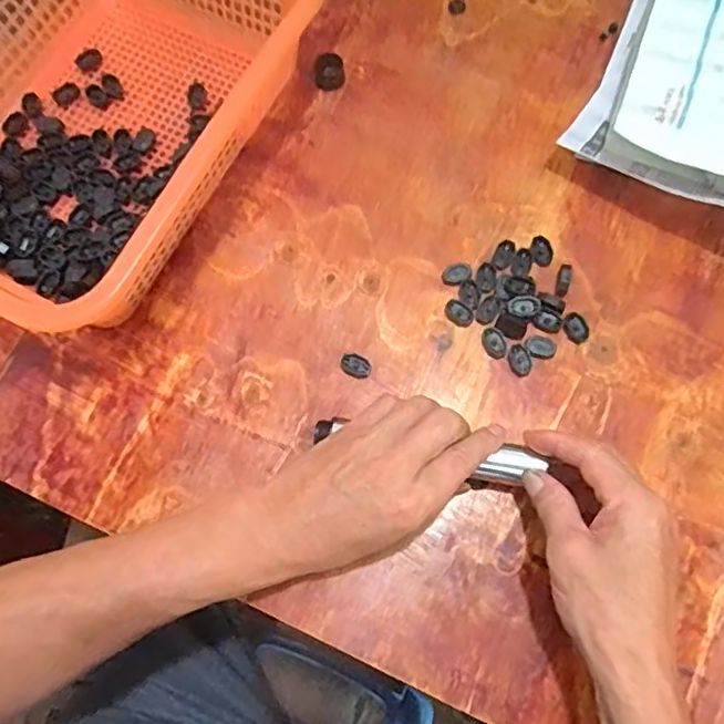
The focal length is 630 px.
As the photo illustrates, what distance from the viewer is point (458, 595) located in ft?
1.314

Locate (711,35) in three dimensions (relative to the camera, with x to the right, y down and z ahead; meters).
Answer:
(0.246, -0.230, 0.442)

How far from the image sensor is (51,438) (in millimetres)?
442

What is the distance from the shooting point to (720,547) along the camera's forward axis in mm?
406

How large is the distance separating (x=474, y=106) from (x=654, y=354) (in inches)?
9.65

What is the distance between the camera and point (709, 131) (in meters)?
0.432

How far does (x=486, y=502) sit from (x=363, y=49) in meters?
0.386

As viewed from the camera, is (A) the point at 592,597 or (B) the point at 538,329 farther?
(B) the point at 538,329

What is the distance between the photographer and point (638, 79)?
0.438m

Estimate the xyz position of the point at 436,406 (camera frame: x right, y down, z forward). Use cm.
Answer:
(4.5, 2.7, 37.5)

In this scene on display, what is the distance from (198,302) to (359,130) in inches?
7.58

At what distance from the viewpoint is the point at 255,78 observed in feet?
1.380

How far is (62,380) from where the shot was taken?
45.4 centimetres

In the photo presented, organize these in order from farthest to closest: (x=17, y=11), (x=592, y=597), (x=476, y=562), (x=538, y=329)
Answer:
1. (x=17, y=11)
2. (x=538, y=329)
3. (x=476, y=562)
4. (x=592, y=597)

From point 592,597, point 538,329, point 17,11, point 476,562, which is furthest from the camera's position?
point 17,11

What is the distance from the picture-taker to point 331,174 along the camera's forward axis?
19.61 inches

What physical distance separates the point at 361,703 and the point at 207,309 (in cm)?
74.9

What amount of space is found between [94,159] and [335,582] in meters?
0.373

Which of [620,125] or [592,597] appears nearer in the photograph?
[592,597]

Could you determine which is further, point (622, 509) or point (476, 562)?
point (476, 562)

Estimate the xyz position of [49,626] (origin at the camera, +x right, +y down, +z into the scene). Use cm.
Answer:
(-16.3, 13.8, 32.7)

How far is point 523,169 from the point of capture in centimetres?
49.3

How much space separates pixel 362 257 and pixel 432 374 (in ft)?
0.346
